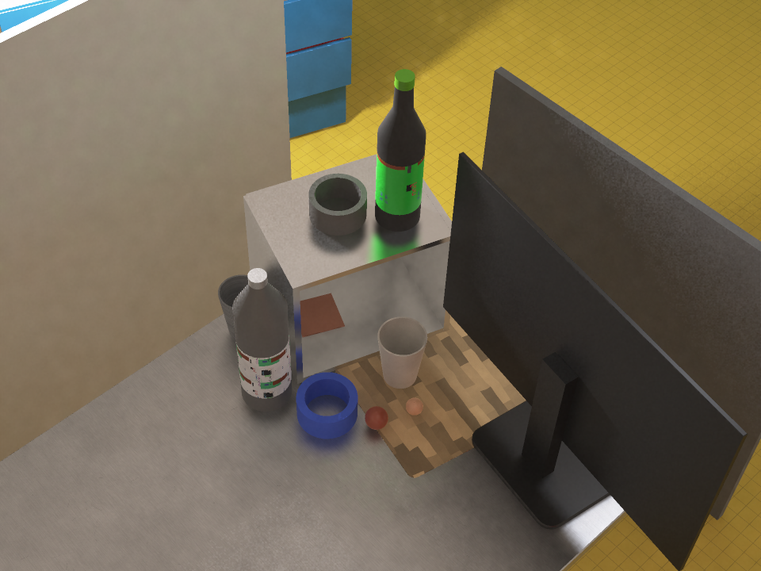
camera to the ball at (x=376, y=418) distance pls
About 202 cm
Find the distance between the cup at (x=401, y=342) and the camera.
About 210 cm
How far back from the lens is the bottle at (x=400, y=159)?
About 186 cm
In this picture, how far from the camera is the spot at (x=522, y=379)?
About 195 cm
